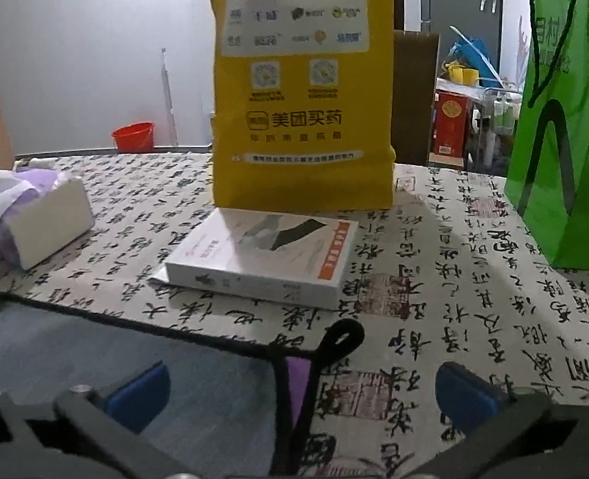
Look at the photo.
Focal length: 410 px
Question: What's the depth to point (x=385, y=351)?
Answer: 23.8 cm.

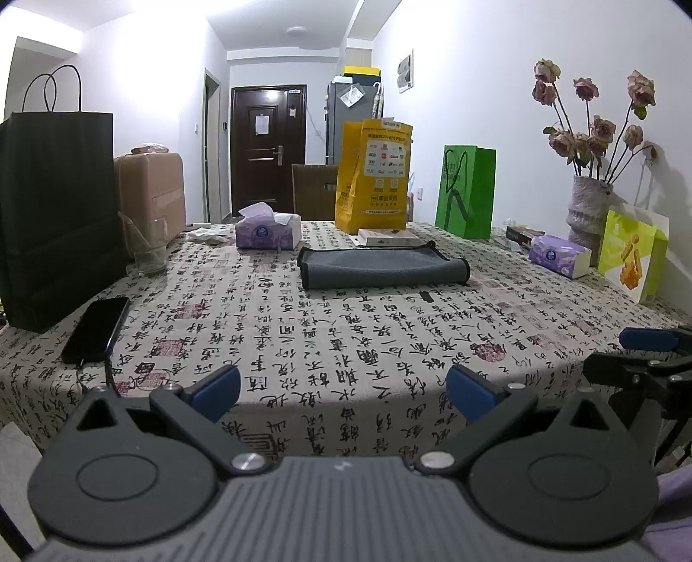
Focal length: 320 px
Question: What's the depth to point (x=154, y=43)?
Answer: 198.6 cm.

